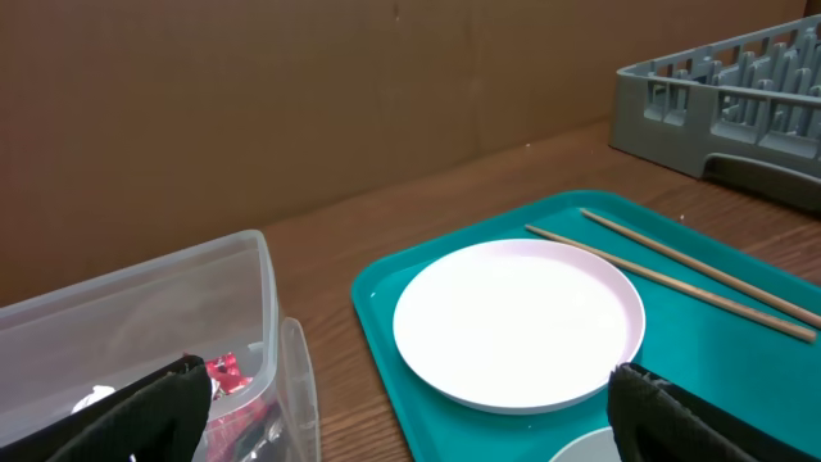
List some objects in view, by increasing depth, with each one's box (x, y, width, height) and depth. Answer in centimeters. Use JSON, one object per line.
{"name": "teal tray", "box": [351, 191, 470, 271], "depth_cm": 25.2}
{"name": "wooden chopstick", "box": [526, 225, 290, 118], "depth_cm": 28.3}
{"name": "wooden chopstick", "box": [581, 209, 240, 120], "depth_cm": 30.6}
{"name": "white plate", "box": [394, 239, 251, 176], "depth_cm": 32.6}
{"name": "red candy wrapper", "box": [205, 353, 46, 47], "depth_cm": 33.1}
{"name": "clear plastic container", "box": [0, 231, 319, 231], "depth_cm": 34.8}
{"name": "gray dish rack", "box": [611, 15, 210, 195], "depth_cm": 42.1}

